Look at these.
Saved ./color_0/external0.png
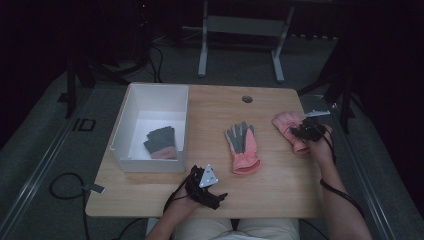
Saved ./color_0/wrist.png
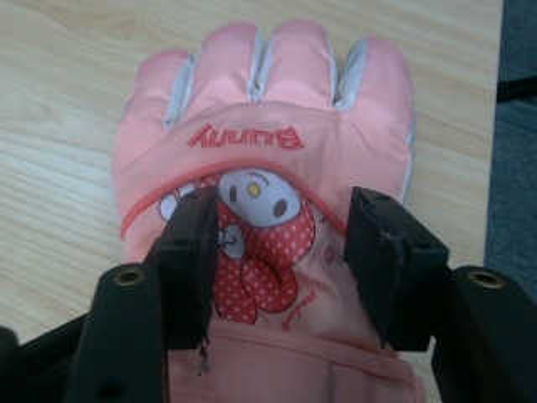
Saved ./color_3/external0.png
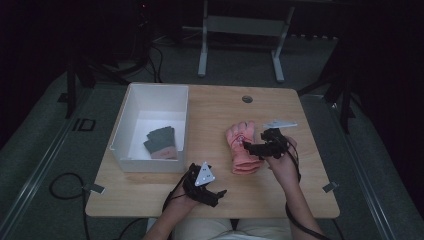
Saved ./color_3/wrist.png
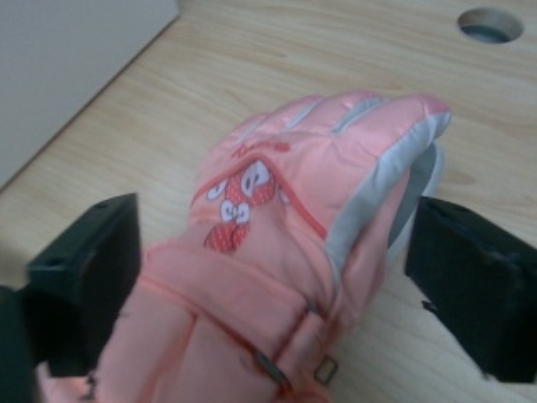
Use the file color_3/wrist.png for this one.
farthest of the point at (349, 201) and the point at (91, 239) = The point at (349, 201).
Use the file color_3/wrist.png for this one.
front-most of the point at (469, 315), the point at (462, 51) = The point at (469, 315).
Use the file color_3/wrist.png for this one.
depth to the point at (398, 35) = 32.1 centimeters.
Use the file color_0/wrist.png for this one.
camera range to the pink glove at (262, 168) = 10.2 centimeters.
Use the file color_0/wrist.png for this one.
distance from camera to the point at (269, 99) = 11.7 centimeters.
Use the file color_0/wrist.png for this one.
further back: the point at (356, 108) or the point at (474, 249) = The point at (474, 249).
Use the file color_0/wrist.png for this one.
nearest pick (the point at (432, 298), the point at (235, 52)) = The point at (432, 298).
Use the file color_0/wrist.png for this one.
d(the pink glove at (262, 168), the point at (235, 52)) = 5.6 centimeters.
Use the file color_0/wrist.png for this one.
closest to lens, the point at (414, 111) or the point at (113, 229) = The point at (113, 229).
